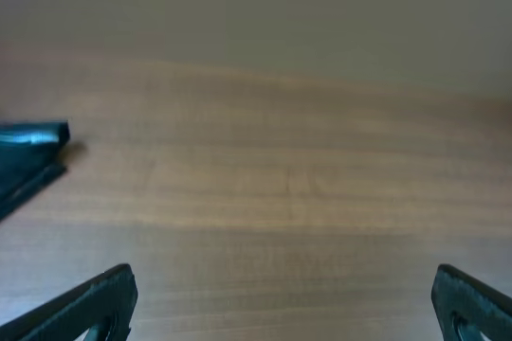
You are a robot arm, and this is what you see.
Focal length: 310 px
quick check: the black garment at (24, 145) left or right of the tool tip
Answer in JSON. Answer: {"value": "left"}
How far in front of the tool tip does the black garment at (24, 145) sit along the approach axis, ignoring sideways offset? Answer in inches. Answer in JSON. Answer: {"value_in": 9}
